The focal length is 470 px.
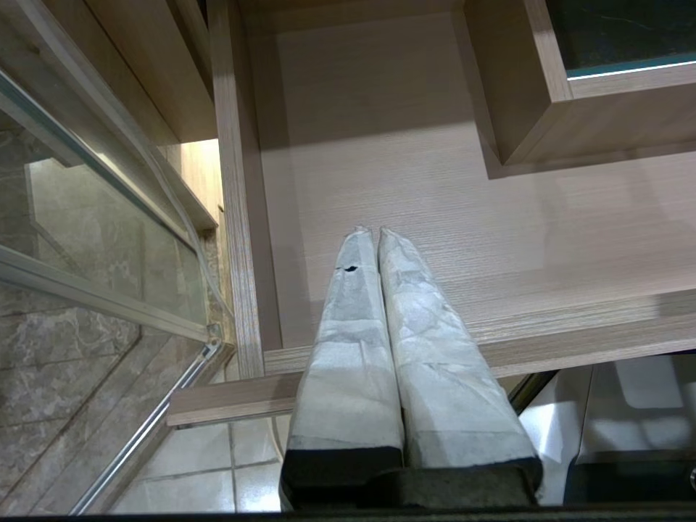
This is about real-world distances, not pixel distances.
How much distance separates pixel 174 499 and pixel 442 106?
1.930 feet

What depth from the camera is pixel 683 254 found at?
0.45m

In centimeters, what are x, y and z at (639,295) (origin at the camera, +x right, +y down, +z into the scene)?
(26.9, 3.2, 43.9)

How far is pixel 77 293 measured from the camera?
31.6 centimetres

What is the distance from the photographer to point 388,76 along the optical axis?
0.49 meters

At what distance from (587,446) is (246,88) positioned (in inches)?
17.43

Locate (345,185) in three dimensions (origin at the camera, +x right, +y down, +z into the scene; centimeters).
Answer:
(-0.3, -7.3, 46.2)

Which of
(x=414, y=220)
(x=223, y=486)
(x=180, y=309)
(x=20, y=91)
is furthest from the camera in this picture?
(x=223, y=486)

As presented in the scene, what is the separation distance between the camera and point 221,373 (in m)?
0.62

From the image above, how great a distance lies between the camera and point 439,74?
496mm

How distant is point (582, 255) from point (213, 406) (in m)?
0.37

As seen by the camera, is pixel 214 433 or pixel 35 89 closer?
pixel 35 89

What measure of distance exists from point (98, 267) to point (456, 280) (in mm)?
305

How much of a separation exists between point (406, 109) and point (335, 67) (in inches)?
3.48

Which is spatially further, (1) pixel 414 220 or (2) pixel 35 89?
(1) pixel 414 220

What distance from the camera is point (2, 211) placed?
25.7 centimetres

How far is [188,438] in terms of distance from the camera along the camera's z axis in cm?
63.0

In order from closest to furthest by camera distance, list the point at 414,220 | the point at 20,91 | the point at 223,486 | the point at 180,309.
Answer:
1. the point at 20,91
2. the point at 414,220
3. the point at 180,309
4. the point at 223,486

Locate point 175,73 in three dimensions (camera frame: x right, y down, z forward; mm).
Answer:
(-154, -166, 414)

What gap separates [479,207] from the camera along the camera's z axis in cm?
45.9

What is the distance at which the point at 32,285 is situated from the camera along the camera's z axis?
0.883ft

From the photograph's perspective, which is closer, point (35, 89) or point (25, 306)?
point (35, 89)

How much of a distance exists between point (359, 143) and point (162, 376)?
408 millimetres
